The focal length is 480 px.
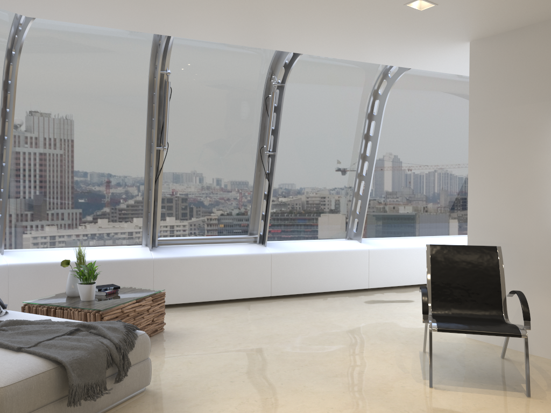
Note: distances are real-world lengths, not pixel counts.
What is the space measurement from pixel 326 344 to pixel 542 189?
92.5 inches

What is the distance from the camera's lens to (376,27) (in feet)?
14.0

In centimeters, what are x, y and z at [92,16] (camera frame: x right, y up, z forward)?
(-156, 162, 407)

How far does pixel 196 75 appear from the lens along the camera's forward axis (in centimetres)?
580

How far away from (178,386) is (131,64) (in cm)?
369

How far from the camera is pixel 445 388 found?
3430 mm

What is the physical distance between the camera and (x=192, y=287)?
5964 mm

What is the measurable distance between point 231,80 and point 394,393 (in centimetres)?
415

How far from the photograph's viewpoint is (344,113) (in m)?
6.74

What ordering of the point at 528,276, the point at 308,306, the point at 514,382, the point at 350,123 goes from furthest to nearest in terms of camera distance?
the point at 350,123, the point at 308,306, the point at 528,276, the point at 514,382

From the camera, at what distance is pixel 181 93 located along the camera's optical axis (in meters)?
5.83

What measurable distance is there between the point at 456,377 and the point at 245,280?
3.15 m

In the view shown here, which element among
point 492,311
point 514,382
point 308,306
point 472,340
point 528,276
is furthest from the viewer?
point 308,306

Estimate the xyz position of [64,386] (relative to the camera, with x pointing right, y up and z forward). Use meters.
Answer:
(-1.19, -1.02, 2.70)

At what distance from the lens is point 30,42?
5006mm

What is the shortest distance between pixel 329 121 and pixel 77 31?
132 inches

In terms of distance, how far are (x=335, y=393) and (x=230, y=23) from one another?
10.3 ft

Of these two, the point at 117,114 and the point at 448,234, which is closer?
the point at 117,114

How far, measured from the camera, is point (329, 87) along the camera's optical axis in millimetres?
6490

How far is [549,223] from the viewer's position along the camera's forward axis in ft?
13.3

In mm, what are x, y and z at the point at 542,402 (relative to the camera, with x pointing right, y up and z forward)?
(1793, -1317, 3203)

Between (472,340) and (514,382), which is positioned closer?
(514,382)

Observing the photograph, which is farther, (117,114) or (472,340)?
(117,114)
